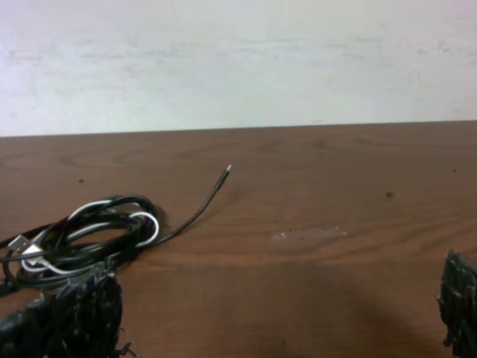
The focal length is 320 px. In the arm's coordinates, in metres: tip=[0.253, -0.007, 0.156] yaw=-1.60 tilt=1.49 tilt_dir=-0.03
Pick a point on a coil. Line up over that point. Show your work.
Coil: pixel (89, 234)
Spot straight below the gripper: below the image
Error right in the image ≈ -0.215 m
Error up in the image ≈ 0.218 m
Image right, in the arm's axes = (cos(yaw), sin(yaw)) = (cos(-1.60), sin(-1.60)) = (-0.029, -1.000)
Image up, in the arm's axes = (-sin(yaw), cos(yaw)) = (1.000, -0.029)
Move = error right × image right + error up × image up = -0.215 × (-0.029, -1.000) + 0.218 × (1.000, -0.029) = (0.224, 0.209) m
New position = tip + move = (0.253, -0.007) + (0.224, 0.209) = (0.477, 0.202) m
Distance to move = √(0.224² + 0.209²) = 0.306 m
Lined up already (within 0.02 m)? 0.306 ≥ 0.02, so no
